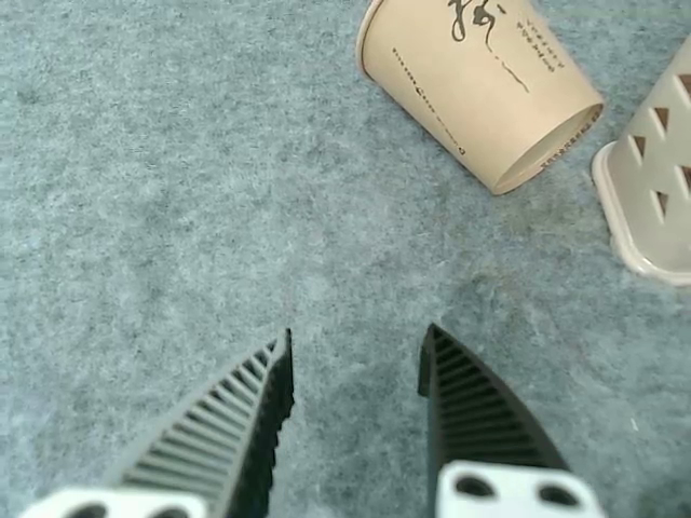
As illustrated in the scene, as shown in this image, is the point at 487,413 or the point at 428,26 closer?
the point at 487,413

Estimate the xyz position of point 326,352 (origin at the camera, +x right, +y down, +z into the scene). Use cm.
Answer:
(-0.6, 3.3, 17.9)

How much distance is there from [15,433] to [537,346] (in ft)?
0.622

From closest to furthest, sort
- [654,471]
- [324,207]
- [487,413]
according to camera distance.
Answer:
[487,413]
[654,471]
[324,207]

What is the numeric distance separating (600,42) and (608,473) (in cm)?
18.2

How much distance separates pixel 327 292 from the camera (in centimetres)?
18.7

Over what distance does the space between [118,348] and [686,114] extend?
0.683 ft

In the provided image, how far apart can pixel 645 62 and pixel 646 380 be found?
14.0 centimetres

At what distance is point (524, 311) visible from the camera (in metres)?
0.180

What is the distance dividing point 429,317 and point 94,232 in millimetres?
141

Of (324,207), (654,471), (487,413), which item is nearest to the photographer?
(487,413)

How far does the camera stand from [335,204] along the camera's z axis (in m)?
0.201

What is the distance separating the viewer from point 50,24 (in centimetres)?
25.1

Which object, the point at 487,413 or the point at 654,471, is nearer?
the point at 487,413

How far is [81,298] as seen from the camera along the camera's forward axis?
192 millimetres

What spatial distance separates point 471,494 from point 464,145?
0.446 feet

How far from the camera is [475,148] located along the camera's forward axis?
0.180m

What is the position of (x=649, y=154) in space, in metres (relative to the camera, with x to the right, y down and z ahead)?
(0.106, -0.037, 0.169)

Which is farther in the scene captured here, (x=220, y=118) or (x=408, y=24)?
(x=220, y=118)

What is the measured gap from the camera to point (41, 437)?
0.173 m

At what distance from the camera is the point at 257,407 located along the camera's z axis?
0.315 ft

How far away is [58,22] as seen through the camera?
0.823ft

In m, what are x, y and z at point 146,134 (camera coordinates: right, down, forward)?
(-0.089, -0.057, 0.220)
